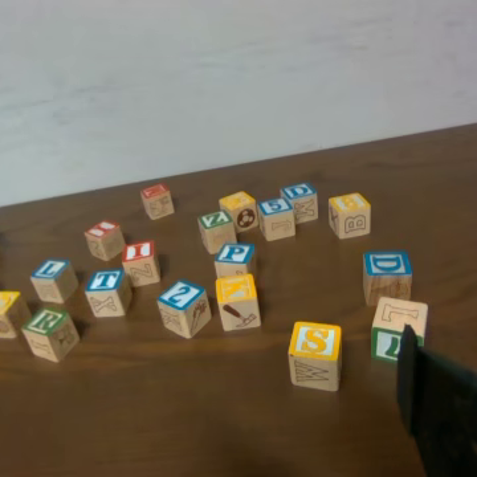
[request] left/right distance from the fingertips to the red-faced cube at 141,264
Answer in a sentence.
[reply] The arm's lateral step to align the jaws with the red-faced cube at 141,264 is 0.035 meters to the left.
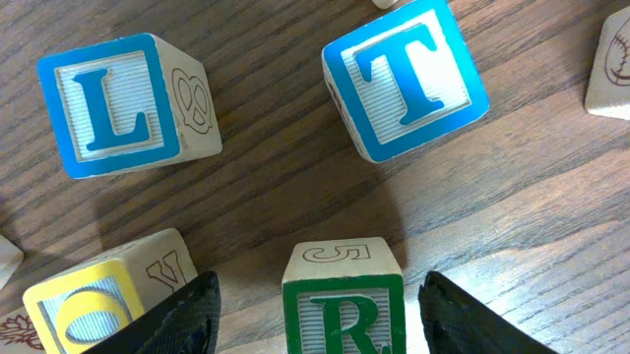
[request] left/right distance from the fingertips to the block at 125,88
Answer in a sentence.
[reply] The arm's lateral step to align the jaws with the block at 125,88 is 0.044 meters to the left.
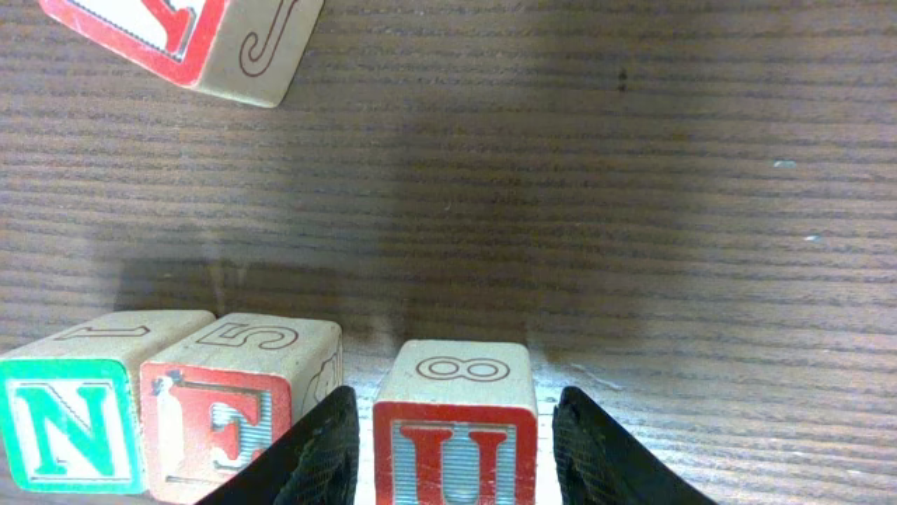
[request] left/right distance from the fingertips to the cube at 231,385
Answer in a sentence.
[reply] The arm's lateral step to align the jaws with the cube at 231,385 is 0.040 meters to the left.
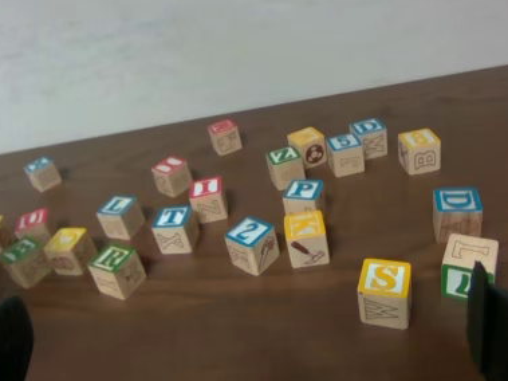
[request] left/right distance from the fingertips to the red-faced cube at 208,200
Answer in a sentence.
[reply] The arm's lateral step to align the jaws with the red-faced cube at 208,200 is 0.035 meters to the left.
